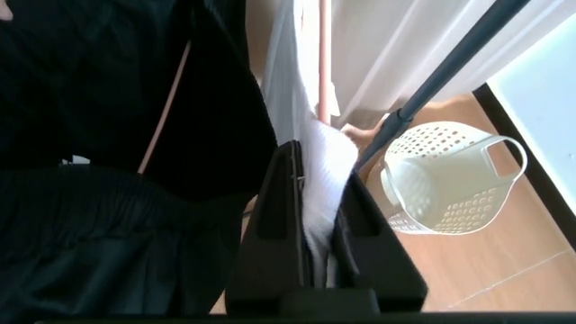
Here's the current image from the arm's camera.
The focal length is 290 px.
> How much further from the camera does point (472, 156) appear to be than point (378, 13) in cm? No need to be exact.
44
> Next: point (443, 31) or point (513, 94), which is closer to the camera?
point (443, 31)
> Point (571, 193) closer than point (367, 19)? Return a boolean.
False
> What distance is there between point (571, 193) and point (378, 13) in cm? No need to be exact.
116
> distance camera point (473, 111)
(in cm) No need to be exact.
136
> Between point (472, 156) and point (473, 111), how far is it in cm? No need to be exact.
44
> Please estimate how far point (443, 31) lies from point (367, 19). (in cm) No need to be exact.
21
